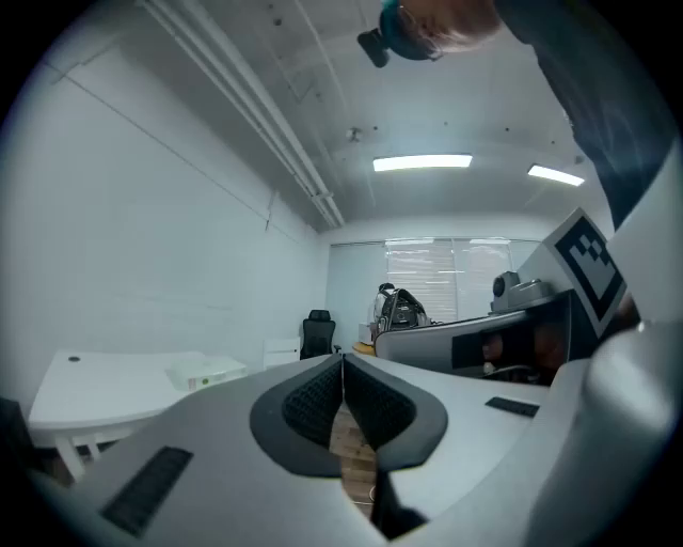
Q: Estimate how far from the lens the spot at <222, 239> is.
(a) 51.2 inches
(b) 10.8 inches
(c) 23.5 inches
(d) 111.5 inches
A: (a) 51.2 inches
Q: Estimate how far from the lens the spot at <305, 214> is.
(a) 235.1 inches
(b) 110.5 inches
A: (b) 110.5 inches
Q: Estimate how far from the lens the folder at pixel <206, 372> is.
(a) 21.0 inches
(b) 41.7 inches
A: (a) 21.0 inches
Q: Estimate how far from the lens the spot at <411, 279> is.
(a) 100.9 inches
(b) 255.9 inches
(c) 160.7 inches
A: (a) 100.9 inches
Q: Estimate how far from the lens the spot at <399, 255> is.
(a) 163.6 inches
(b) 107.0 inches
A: (b) 107.0 inches
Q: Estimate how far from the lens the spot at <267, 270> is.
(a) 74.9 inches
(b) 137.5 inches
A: (a) 74.9 inches
